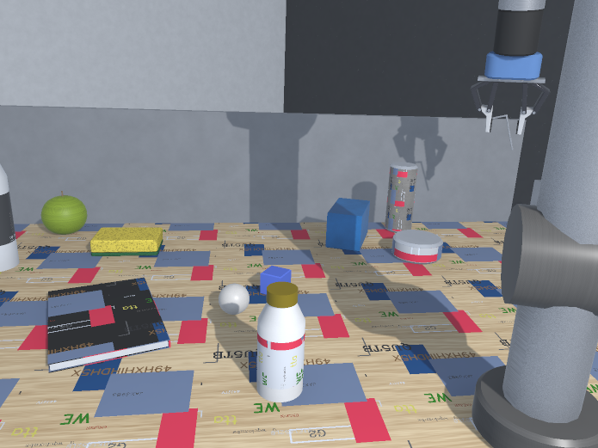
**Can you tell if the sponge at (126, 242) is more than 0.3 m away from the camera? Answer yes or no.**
Yes.

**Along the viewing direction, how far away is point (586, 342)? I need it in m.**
0.394

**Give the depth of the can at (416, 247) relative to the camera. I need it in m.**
0.817

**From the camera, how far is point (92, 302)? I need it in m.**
0.646

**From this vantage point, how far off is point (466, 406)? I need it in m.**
0.489

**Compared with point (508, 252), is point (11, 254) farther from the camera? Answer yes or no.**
Yes.

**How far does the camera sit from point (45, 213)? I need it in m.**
0.874

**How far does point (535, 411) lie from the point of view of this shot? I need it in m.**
0.421

